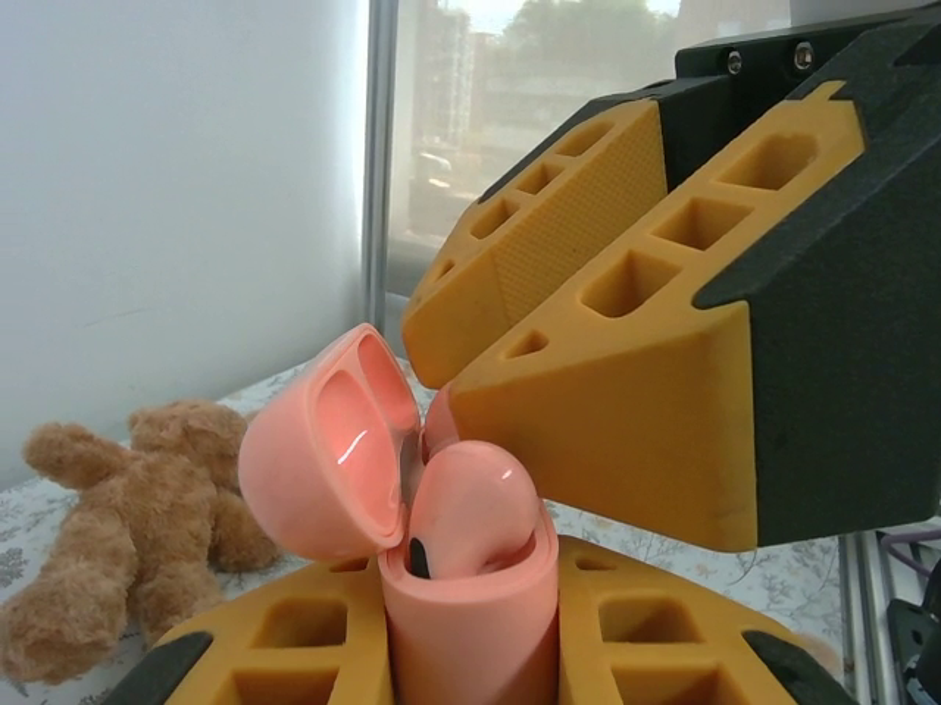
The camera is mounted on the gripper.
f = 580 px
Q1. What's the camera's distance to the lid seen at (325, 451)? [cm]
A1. 7 cm

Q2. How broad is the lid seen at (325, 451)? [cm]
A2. 2 cm

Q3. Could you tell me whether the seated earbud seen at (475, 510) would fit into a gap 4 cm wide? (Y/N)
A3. Y

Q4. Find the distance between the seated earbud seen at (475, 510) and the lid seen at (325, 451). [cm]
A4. 2 cm

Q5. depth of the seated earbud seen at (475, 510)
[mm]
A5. 67 mm

